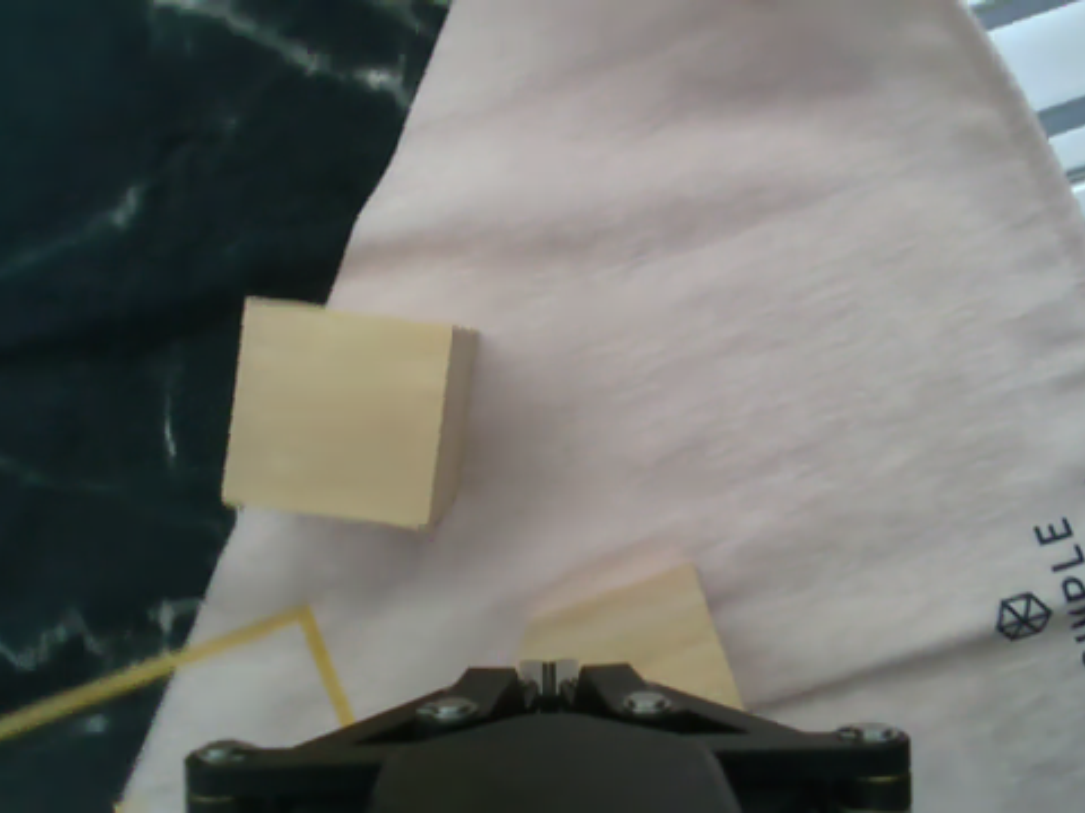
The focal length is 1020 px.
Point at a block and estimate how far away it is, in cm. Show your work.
Pixel: (351, 387)
Edge pixels: (335, 516), (362, 314)
Span in the image = √((362 - 335)² + (516 - 314)²) = 204 px
Physical span ≈ 5.8 cm
Depth = focal length × physical span / span in the image = 1020 × 5.8 / 204 = 29.0 cm
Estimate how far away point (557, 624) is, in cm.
34.4
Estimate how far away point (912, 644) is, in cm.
34.5
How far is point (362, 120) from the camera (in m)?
0.347
